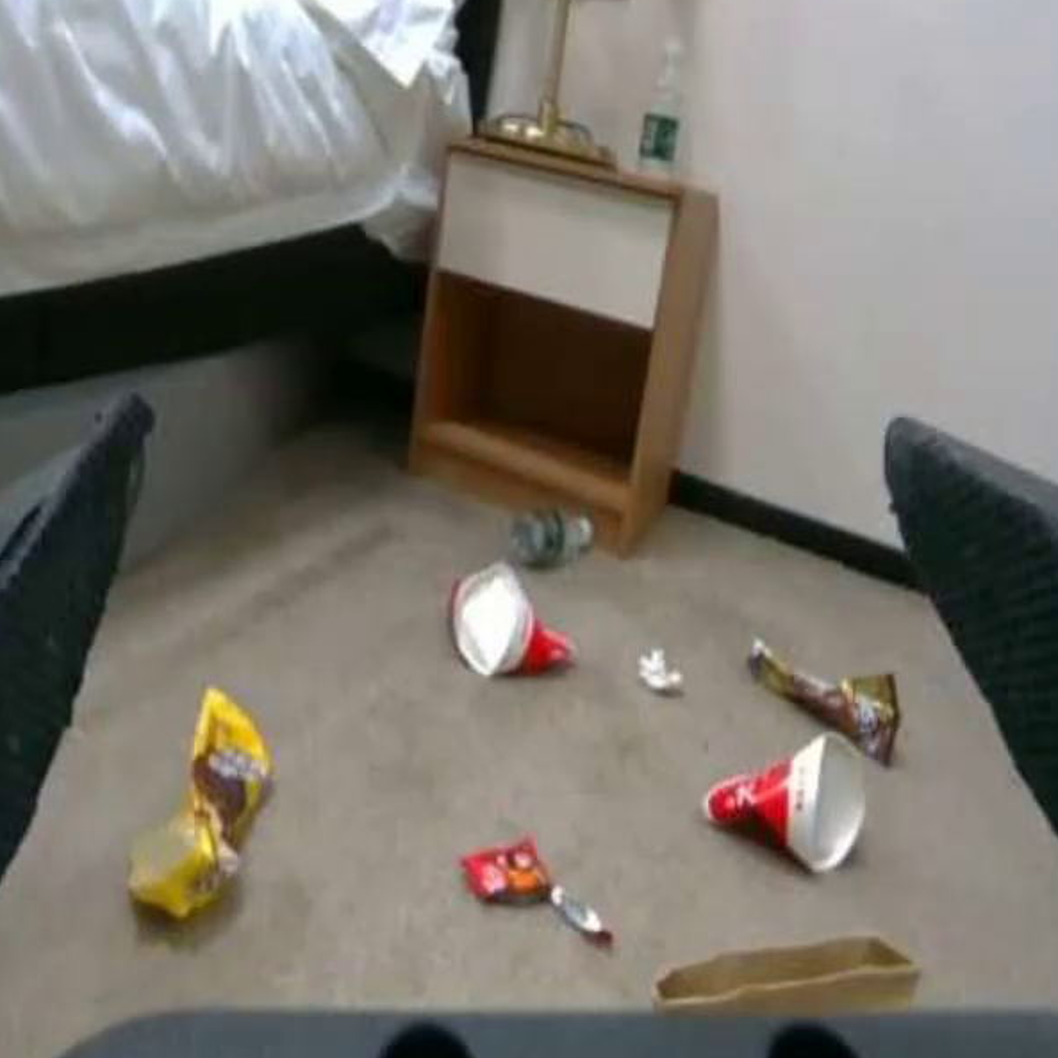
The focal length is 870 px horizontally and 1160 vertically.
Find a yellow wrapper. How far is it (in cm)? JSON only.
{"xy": [181, 859], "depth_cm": 60.4}
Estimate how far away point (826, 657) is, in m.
1.16
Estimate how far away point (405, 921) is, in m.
0.65
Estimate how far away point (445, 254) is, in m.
1.35
